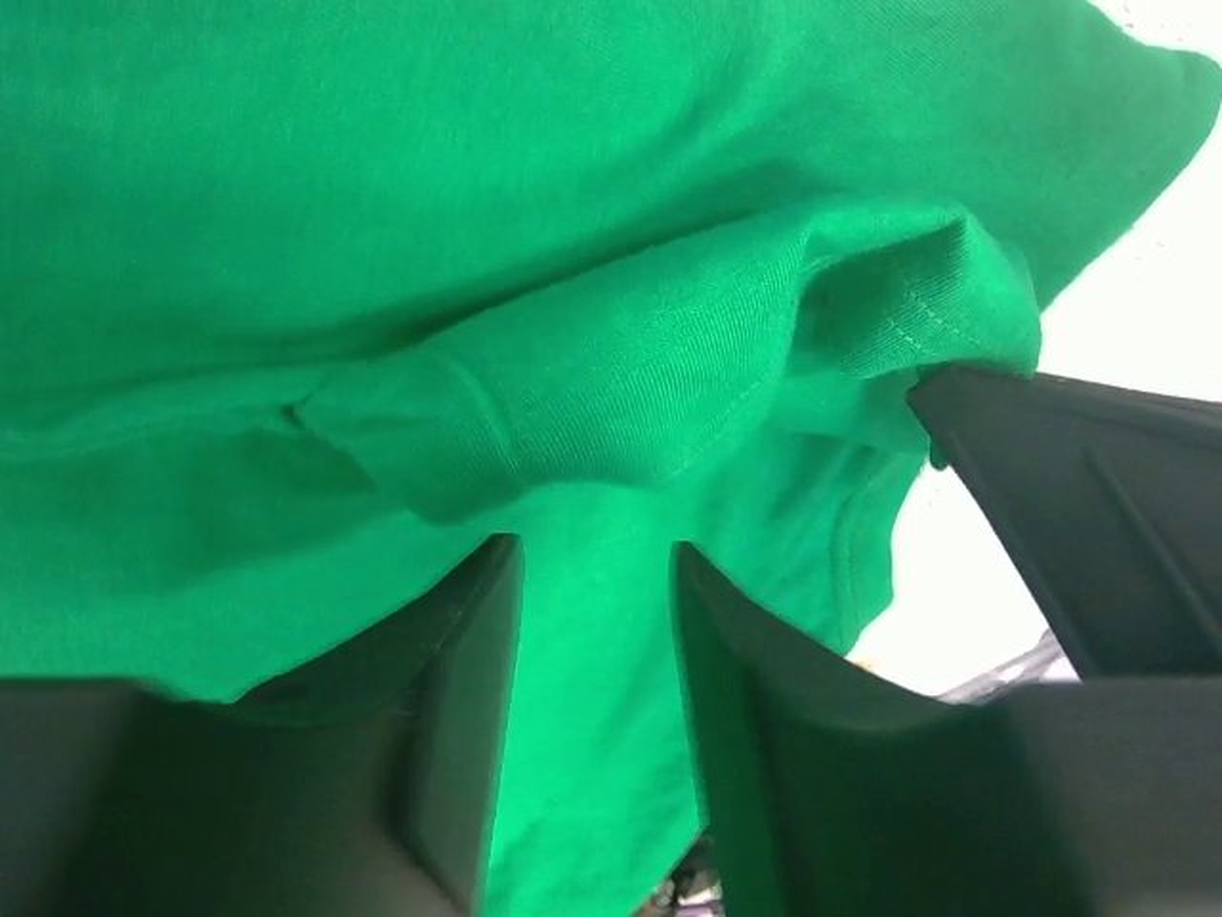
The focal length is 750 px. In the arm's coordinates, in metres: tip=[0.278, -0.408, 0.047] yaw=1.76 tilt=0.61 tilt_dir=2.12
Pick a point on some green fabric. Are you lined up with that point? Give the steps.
Green fabric: at (379, 285)
Where the gripper would land, going straight down: (524, 483)
Error right in the image ≈ -0.024 m
Error up in the image ≈ 0.055 m
Image right, in the arm's axes = (cos(yaw), sin(yaw)) = (cos(1.76), sin(1.76)) = (-0.188, 0.982)
Image up, in the arm's axes = (-sin(yaw), cos(yaw)) = (-0.982, -0.188)
Move = error right × image right + error up × image up = -0.024 × (-0.188, 0.982) + 0.055 × (-0.982, -0.188) = (-0.049, -0.034) m
Target = tip + move = (0.278, -0.408) + (-0.049, -0.034) = (0.229, -0.442) m
Distance to move = √((-0.049)² + (-0.034)²) = 0.060 m
Lined up (within 0.02 m)? 0.060 ≥ 0.02, so no
